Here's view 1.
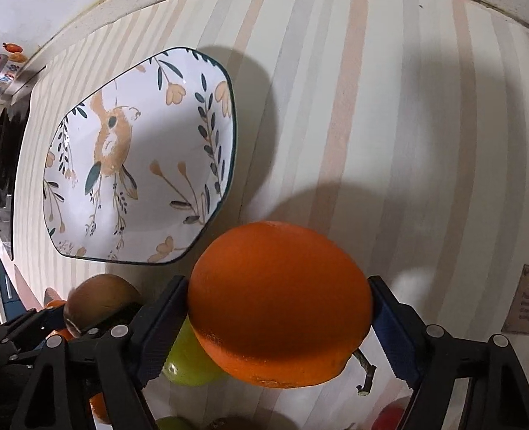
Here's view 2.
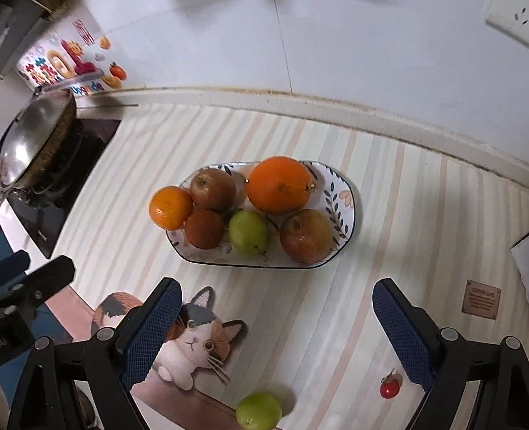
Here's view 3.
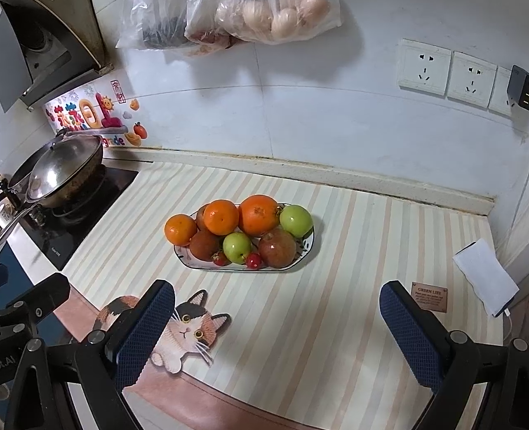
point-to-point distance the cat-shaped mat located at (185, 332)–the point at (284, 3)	53.6 centimeters
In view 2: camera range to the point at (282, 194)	30.4 centimeters
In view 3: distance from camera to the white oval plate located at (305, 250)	44.3 centimeters
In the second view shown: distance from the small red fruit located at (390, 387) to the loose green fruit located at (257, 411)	16.2 centimeters
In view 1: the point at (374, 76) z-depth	13.1 centimeters
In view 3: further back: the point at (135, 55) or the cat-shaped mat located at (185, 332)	The point at (135, 55)
